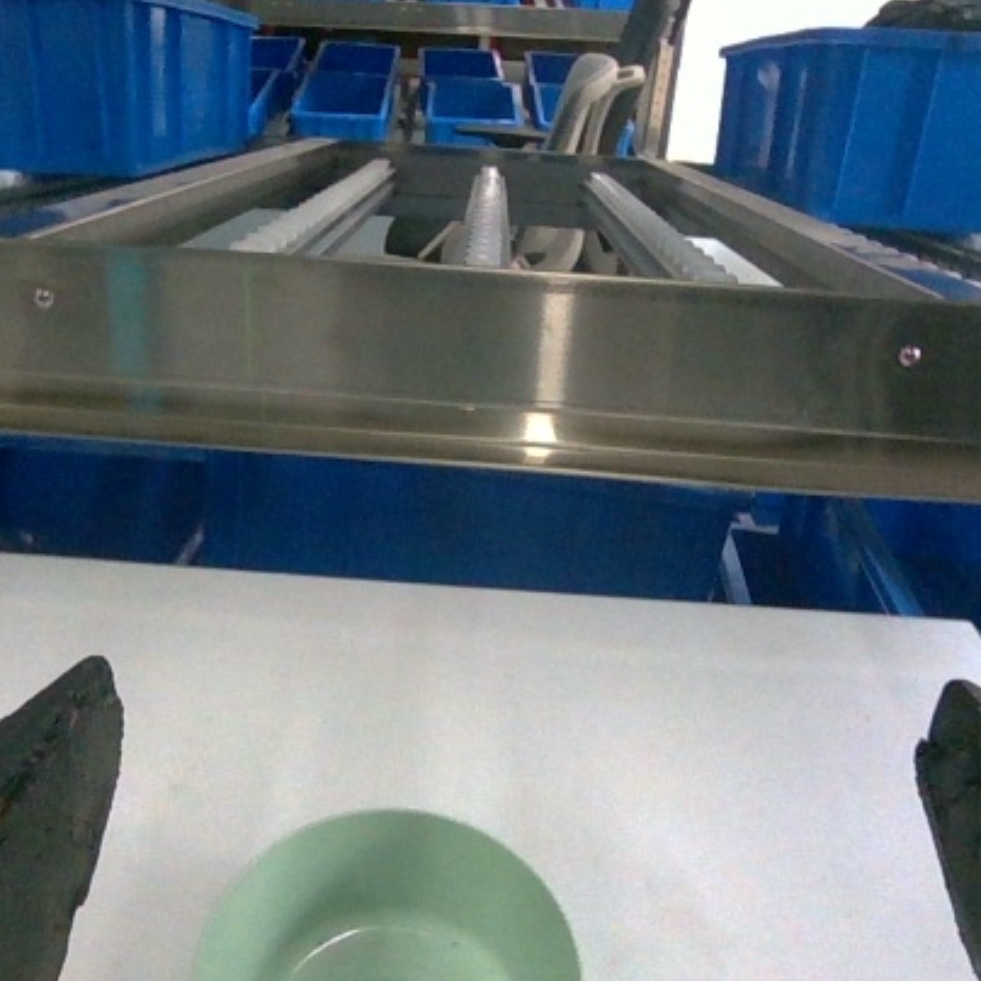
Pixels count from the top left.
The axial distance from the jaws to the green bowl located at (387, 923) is 14.8 cm.
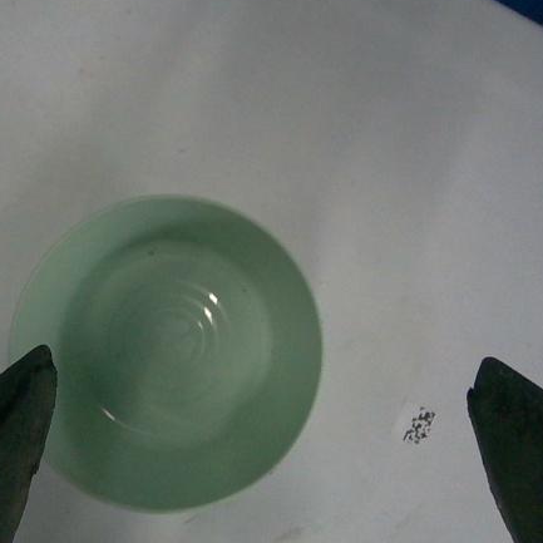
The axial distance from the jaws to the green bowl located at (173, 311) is 11.3 cm.
